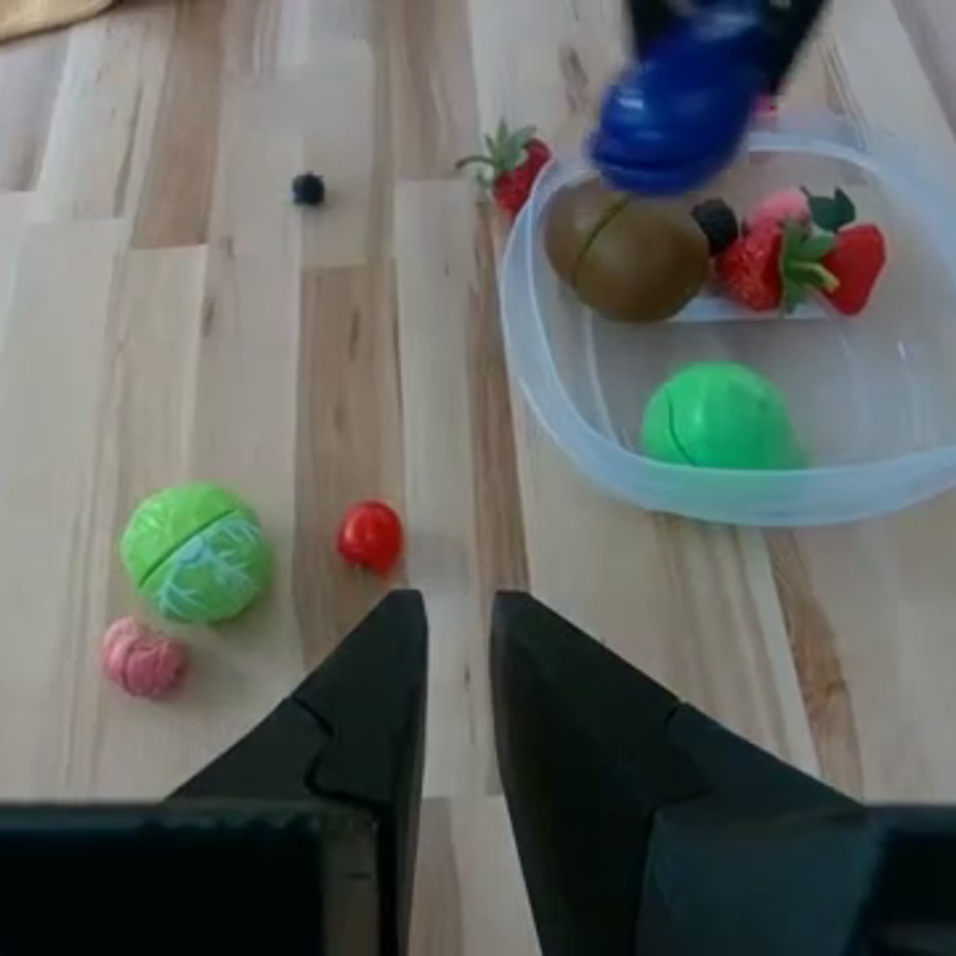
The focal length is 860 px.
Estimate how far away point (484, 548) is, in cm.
32.0
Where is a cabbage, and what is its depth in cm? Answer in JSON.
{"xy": [192, 553], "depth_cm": 29.1}
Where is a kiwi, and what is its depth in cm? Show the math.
Pixel: (628, 253)
Edge pixels: (544, 234), (709, 273)
Size in the image = √((709 - 544)² + (273 - 234)²) = 170 px
Actual size ≈ 6.7 cm
Depth = focal length × actual size / size in the image = 860 × 6.7 / 170 = 33.9 cm
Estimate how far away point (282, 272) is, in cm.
38.4
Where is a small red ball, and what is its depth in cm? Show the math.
Pixel: (367, 535)
Edge pixels: (361, 570), (384, 502)
Size in the image = √((384 - 361)² + (570 - 502)²) = 72 px
Actual size ≈ 2.6 cm
Depth = focal length × actual size / size in the image = 860 × 2.6 / 72 = 31.1 cm
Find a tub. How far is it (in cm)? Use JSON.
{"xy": [766, 476], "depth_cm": 29.4}
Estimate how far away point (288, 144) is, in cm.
41.9
